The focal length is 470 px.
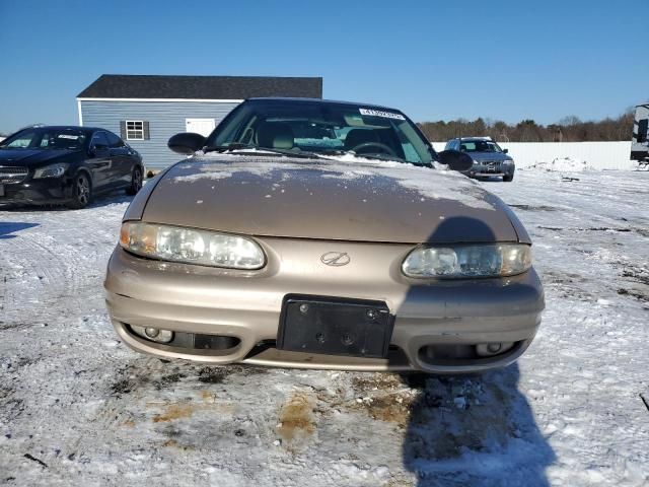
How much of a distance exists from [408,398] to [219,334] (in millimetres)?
927

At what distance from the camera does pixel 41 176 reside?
6957mm

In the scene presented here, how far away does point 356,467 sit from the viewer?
1641 mm

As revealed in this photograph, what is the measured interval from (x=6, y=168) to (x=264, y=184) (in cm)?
658

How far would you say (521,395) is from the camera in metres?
2.14

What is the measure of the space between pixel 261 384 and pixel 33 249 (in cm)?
377

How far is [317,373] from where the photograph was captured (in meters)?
2.30

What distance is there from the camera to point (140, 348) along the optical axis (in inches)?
72.1

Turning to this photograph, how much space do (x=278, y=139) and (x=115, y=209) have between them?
5778mm

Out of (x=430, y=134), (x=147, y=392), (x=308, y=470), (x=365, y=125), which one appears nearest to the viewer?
(x=308, y=470)

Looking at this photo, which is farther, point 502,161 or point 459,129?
point 459,129

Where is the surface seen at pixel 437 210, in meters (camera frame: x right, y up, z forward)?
(0.46, 0.13, 1.91)

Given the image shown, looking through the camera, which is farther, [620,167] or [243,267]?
[620,167]

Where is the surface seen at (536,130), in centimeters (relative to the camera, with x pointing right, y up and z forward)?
(1996, 1062, 4394)

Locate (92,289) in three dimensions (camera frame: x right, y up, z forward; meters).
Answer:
(-1.74, -0.35, 3.52)

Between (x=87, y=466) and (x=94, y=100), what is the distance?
22466mm

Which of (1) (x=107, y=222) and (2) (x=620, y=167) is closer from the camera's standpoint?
(1) (x=107, y=222)

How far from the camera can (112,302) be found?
5.91 ft

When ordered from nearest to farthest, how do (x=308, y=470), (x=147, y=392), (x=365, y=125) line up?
(x=308, y=470), (x=147, y=392), (x=365, y=125)

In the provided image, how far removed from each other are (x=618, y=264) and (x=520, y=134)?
43.2 metres

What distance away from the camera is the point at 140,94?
69.2ft

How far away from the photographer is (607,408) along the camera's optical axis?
2047mm

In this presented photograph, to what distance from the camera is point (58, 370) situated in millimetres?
2240
